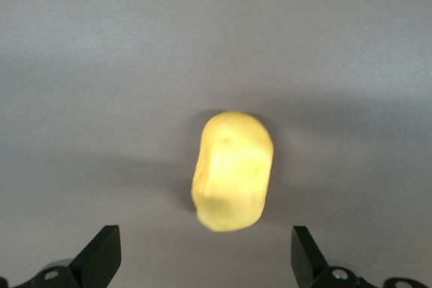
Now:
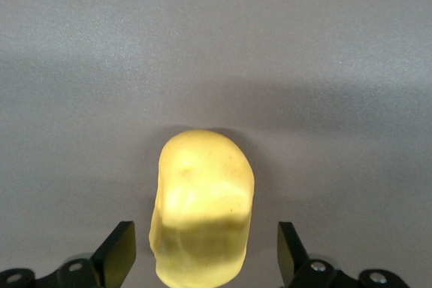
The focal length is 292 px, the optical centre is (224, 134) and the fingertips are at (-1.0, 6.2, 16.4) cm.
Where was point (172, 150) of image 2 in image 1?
[216, 126]
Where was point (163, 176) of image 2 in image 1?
[207, 143]
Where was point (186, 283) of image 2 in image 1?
[222, 222]
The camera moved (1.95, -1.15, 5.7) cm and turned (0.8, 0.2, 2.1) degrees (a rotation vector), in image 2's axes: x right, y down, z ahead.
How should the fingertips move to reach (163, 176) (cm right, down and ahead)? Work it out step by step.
In image 1: (207, 143)
Lens distortion: small
Corrected for the turn = (207, 143) rotated by (-0.8, -0.2, -2.1) degrees = (206, 148)
Parallax in x = 206 - 163 = 43 px
Pixels from centre = 206 - 224 = -18 px
Depth = (focal length * move right - pixels from centre * move ahead) / parallax = (292 * 1.95 - (-18) * 5.7) / 43 = (569.4 - (-102.6)) / 43 = 672 / 43 = 15.6 cm
Right of the camera = (x - centre x) * depth / focal length = (163 - 224) * 15.6 / 292 = -3.3 cm
Down from the camera = (y - centre y) * depth / focal length = (176 - 134) * 15.6 / 292 = 2.2 cm
From the fingertips = (right, down, depth) - fingertips = (-3.3, 2.2, 15.6) - (-1.0, 6.2, 16.4) = (-2.3, -4.0, -0.8) cm
Between the fingers? no
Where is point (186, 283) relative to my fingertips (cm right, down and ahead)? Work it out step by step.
In image 1: (222, 222)
Lens distortion: small
Corrected for the turn = (222, 222) rotated by (-0.8, -0.2, -2.1) degrees = (224, 226)
Parallax in y = 226 - 283 = -57 px
Pixels from centre = 226 - 134 = 92 px
Depth = (focal length * move down - pixels from centre * move ahead) / parallax = (292 * (-1.15) - 92 * 5.7) / (-57) = (-335.8 - 524.4) / (-57) = -860.2 / (-57) = 15.1 cm
Right of the camera = (x - centre x) * depth / focal length = (186 - 224) * 15.1 / 292 = -2.0 cm
Down from the camera = (y - centre y) * depth / focal length = (283 - 134) * 15.1 / 292 = 7.7 cm
From the fingertips = (right, down, depth) - fingertips = (-2.0, 7.7, 15.1) - (-1.0, 6.2, 16.4) = (-1.0, 1.5, -1.3) cm
Between the fingers? maybe
